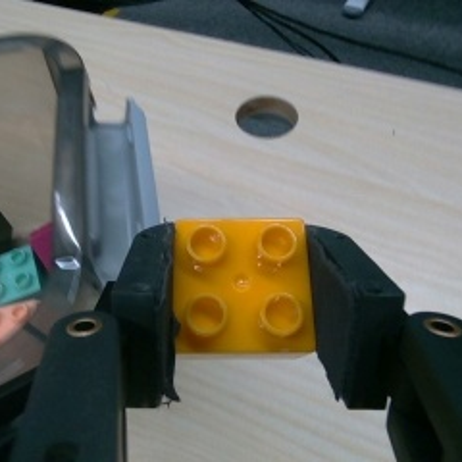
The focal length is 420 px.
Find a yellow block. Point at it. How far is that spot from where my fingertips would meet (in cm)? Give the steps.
Where the fingertips would meet: at (236, 255), depth ≈ 11.2 cm
Yellow block: at (241, 291), depth ≈ 9.4 cm
Ahead = object depth − fingertip depth = 9.4 − 11.2 = -1.8 cm
Right of the fingertips ≈ 0.0 cm
Down from the fingertips ≈ 0.7 cm
Total distance = √(ahead² + right² + down²) = √((-1.8)² + 0.0² + 0.7²) = 1.9 cm
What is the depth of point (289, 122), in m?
0.347
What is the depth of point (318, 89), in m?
0.349
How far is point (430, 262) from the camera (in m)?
0.255
